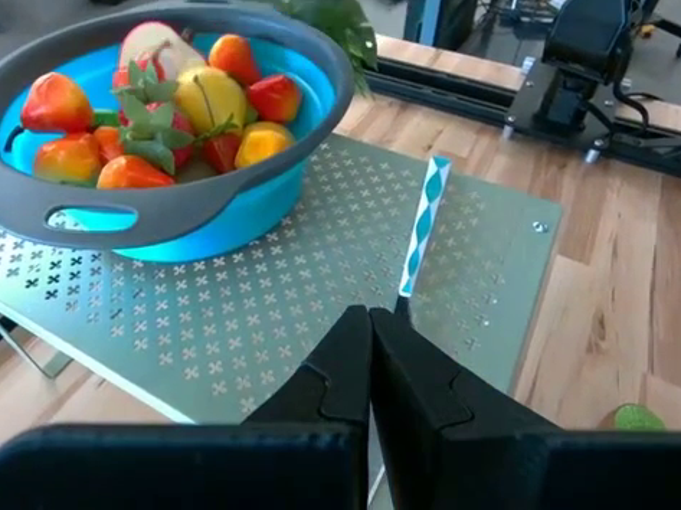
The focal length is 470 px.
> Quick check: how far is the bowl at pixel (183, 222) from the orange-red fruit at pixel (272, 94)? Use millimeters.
142 mm
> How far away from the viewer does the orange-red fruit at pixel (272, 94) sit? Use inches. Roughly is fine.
11 in
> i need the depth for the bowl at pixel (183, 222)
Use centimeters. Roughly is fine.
17 cm
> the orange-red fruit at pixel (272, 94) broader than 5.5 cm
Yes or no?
no
